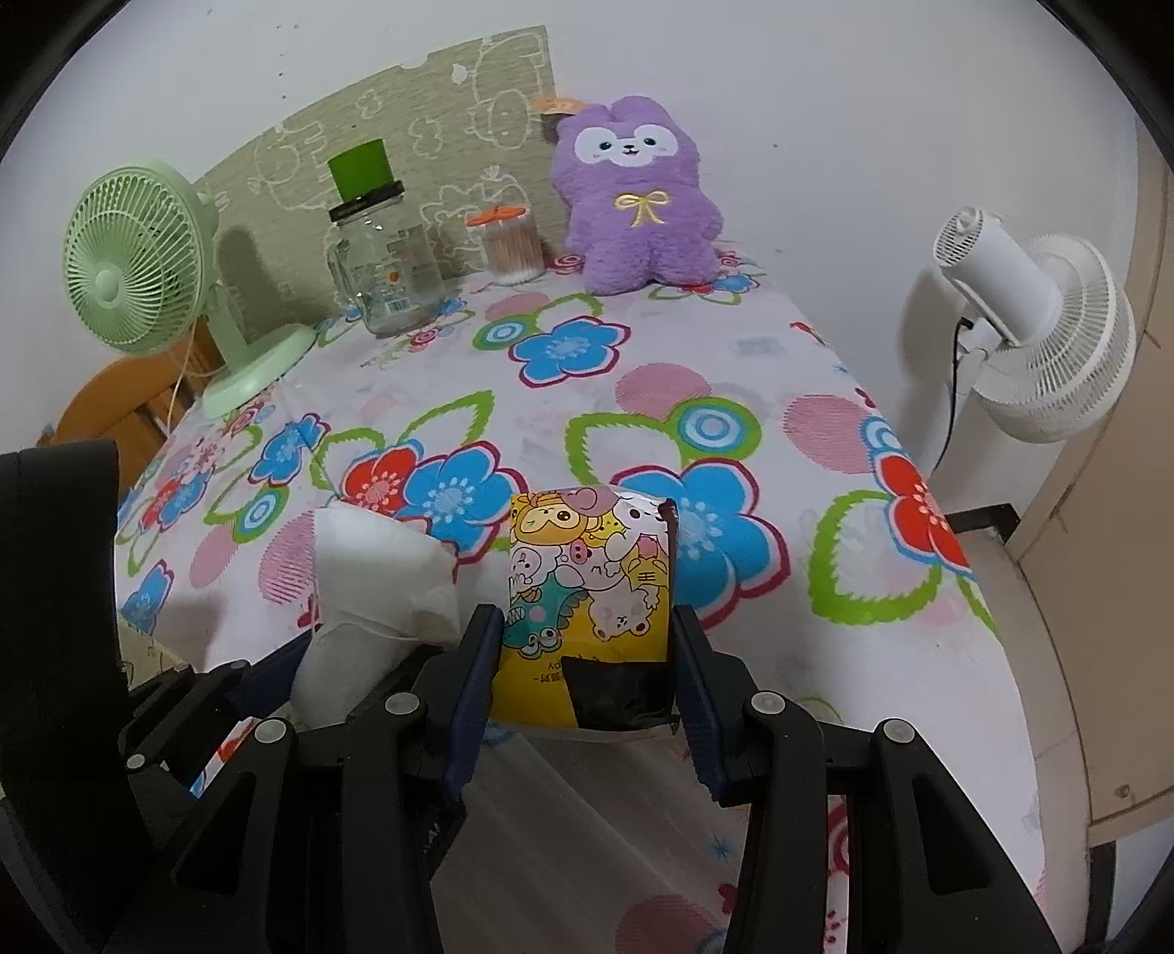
<question>If a second camera were placed far out along the first camera's view direction, facing back at it, which object would it see as more distant, the green lid near (360, 170) or the cartoon-printed soft pack near (585, 641)?</question>
<answer>the cartoon-printed soft pack</answer>
<question>Viewing this image upside down (turned, not mirrored), which side of the cartoon-printed soft pack near (585, 641) is the green lid near (360, 170) on, left or right?</question>
<answer>right</answer>
<question>If a torch held at the camera lights two identical objects, which ends up lit more strongly, the green lid near (360, 170) or the cartoon-printed soft pack near (585, 641)?</question>
<answer>the cartoon-printed soft pack</answer>
<question>Sliding the cartoon-printed soft pack near (585, 641) away from the green lid near (360, 170)? Push it left or right, as the camera sees it?</question>
<answer>right</answer>
